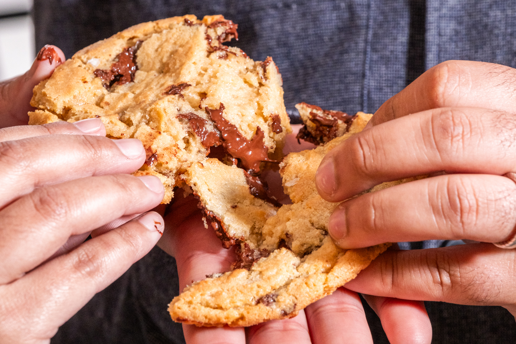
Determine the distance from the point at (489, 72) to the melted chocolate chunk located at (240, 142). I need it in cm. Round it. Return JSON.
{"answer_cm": 7}

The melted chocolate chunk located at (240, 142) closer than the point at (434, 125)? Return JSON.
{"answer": false}

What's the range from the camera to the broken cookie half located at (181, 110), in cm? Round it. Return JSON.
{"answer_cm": 13}

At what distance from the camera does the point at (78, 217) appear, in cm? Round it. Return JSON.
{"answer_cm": 10}

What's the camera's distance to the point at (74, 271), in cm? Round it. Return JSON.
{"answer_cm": 10}

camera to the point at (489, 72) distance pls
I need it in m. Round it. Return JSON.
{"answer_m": 0.12}

